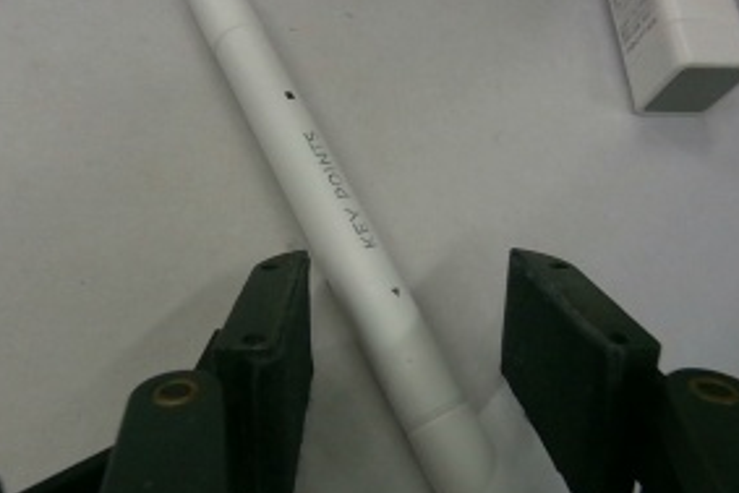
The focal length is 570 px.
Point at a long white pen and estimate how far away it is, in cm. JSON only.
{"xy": [453, 447], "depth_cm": 9.8}
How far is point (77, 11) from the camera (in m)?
0.14
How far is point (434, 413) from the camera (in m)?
0.10
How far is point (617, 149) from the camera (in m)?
0.14
